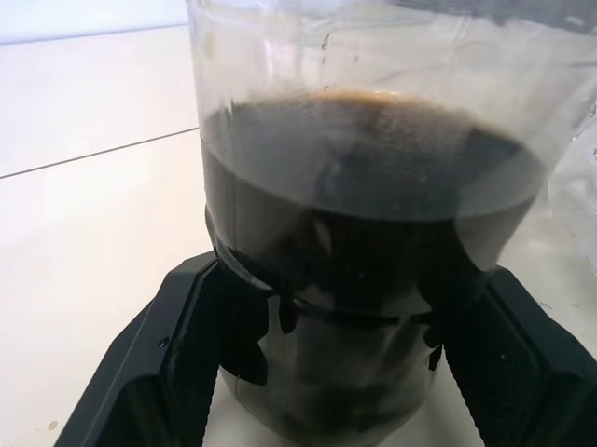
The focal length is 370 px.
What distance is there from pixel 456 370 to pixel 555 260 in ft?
0.326

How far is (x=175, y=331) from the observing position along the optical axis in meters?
0.063

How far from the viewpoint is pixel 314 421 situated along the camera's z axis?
0.079 meters

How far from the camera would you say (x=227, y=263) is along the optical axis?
0.237ft

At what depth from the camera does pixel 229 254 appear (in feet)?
0.232

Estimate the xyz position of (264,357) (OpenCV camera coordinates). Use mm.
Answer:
(-7, 27, 76)

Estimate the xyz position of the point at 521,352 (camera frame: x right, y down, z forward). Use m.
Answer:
(0.039, 0.022, 0.063)

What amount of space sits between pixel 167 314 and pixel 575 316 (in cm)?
14.1

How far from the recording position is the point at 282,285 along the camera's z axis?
6.4cm

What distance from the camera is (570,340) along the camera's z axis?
0.203ft

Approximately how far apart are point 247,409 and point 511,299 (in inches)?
2.58

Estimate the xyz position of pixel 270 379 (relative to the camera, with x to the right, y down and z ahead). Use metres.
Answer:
(-0.006, 0.033, 0.078)

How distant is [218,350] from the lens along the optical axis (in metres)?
0.079

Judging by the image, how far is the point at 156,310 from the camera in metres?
0.066

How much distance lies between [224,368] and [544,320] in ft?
0.221

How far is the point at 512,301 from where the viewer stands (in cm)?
6.9

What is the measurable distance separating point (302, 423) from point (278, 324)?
2.8cm
